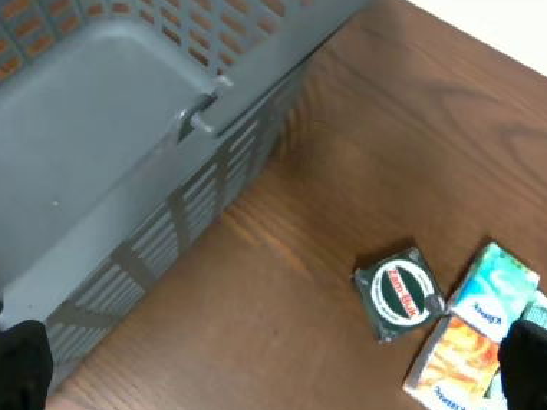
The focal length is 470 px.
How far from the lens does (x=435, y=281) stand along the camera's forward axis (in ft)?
1.349

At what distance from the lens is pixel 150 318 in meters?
0.401

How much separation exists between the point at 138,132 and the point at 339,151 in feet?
0.645

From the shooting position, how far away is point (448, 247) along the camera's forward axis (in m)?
0.446

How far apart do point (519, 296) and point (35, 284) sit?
0.390 metres

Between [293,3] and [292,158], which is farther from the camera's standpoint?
[292,158]

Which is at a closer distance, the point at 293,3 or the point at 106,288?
the point at 106,288

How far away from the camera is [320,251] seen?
43.4 cm

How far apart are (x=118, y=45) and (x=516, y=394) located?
46.7 centimetres

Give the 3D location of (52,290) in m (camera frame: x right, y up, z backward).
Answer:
(-0.067, -0.026, -0.141)

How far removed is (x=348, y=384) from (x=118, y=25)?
404mm

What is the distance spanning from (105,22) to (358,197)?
30.7 cm

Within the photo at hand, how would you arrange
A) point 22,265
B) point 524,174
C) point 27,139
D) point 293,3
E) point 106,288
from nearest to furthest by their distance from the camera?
point 106,288 < point 293,3 < point 22,265 < point 27,139 < point 524,174

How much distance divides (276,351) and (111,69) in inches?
12.13

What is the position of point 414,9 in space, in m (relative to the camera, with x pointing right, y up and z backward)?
(0.167, 0.232, -0.540)

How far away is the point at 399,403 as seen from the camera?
1.302ft

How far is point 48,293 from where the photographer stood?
14.0 centimetres

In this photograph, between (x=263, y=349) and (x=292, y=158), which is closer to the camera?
(x=263, y=349)

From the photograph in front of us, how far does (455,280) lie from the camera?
0.436m

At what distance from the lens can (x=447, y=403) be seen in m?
0.375

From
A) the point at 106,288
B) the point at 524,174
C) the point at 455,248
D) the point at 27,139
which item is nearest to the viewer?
the point at 106,288

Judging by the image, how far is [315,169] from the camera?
1.511 ft

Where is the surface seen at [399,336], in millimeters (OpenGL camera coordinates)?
(106, -109, -395)
